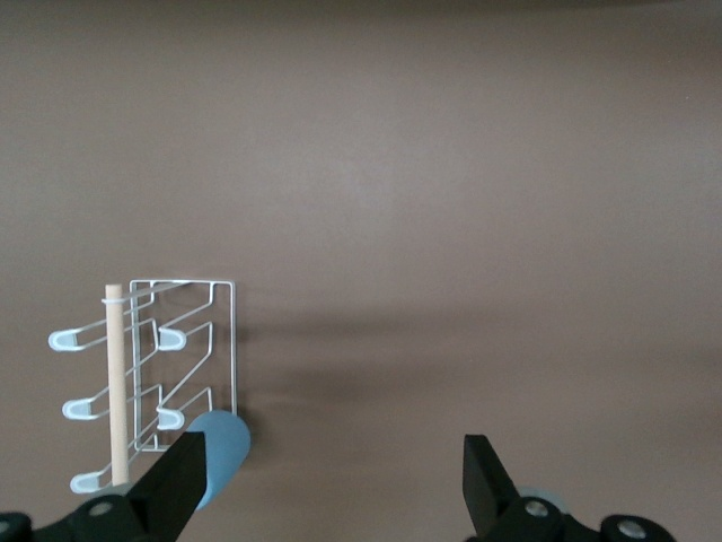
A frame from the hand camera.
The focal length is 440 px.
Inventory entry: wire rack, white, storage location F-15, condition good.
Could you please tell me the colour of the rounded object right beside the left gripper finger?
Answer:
Light blue
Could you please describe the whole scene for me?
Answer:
A white wire rack with capped prongs stands on the left against a plain brownish-grey surface, with a pale wooden rod and a light blue rounded object beside it. Two black gripper fingers reach in from the bottom edge, and soft shadows stretch to the right of the rack. The rest of the view is empty.
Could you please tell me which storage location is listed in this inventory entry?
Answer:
F-15
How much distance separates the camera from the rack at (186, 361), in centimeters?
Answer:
57.0
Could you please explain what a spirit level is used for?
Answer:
A spirit level is used to check whether a surface is perfectly horizontal or vertical.
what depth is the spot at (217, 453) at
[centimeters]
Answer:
48.0
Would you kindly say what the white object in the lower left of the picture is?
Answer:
A wire rack
